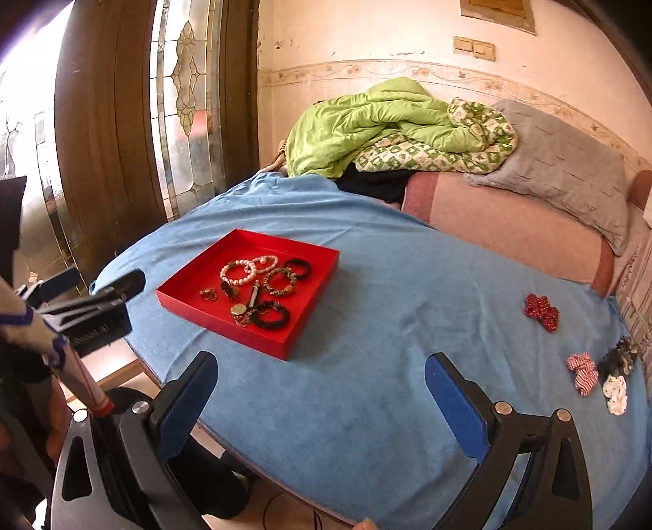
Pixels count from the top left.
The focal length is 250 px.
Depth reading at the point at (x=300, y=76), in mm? About 941 mm.
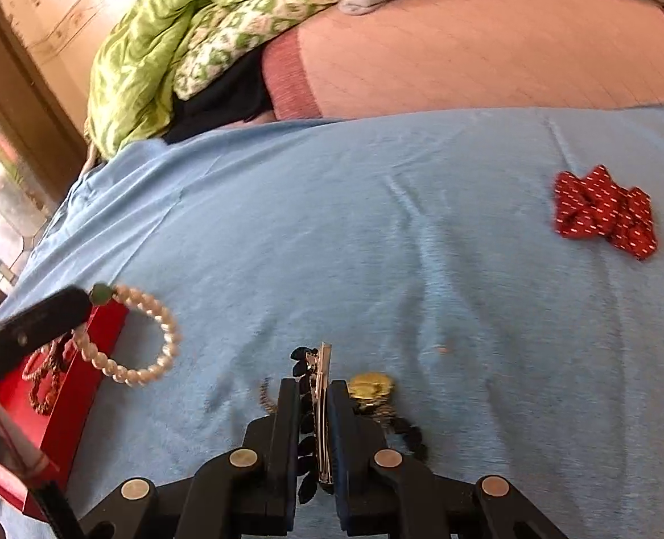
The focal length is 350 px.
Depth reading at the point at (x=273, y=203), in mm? About 373 mm.
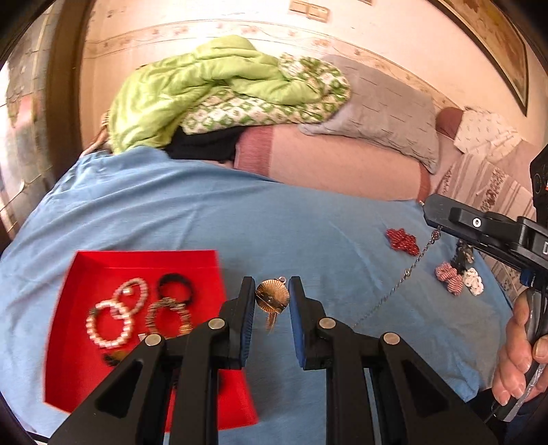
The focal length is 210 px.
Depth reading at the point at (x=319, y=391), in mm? About 188 mm.
